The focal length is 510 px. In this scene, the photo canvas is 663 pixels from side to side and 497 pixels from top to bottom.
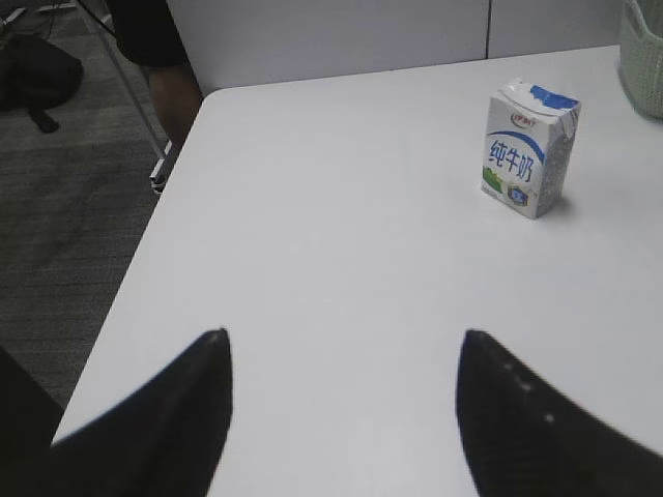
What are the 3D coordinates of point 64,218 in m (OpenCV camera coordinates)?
(-0.790, -0.036, 1.521)

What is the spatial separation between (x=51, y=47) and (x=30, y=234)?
0.87 meters

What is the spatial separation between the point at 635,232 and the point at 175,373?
0.45 m

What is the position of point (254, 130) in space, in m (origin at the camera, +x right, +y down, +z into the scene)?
(-0.094, -0.122, 0.619)

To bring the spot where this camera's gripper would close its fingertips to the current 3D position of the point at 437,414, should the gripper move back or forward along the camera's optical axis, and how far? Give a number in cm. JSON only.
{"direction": "forward", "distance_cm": 23.0}

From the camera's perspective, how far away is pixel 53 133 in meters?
1.86

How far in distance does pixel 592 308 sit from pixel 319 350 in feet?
0.69

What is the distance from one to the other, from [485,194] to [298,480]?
30.7 cm

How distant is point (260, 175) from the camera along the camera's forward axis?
1.830ft

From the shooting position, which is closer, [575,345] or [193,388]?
[193,388]

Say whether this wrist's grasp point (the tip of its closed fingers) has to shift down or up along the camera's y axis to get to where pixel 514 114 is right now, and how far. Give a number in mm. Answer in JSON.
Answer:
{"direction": "up", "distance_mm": 127}

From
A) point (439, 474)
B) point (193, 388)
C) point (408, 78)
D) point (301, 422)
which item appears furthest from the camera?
point (408, 78)

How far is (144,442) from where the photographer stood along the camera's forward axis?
2.91 inches

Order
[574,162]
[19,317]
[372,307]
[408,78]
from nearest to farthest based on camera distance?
1. [372,307]
2. [574,162]
3. [408,78]
4. [19,317]

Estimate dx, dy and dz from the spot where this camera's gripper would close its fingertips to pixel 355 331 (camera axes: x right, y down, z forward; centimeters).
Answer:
(1.7, 4.8, 28.4)

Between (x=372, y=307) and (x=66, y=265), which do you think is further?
(x=66, y=265)

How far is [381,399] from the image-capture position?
1.192 ft

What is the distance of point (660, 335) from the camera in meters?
0.37

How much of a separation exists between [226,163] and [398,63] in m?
0.27

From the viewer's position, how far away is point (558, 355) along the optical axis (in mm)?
370

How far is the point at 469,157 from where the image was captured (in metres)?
0.53

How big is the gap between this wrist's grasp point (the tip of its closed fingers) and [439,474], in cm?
24.7

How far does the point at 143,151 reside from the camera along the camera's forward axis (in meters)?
1.71

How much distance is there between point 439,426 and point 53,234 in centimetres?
143.9

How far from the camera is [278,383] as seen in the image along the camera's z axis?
15.03 inches

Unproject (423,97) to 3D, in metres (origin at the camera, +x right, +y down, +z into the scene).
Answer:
(0.111, -0.162, 0.623)

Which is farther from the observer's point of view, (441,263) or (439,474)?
(441,263)
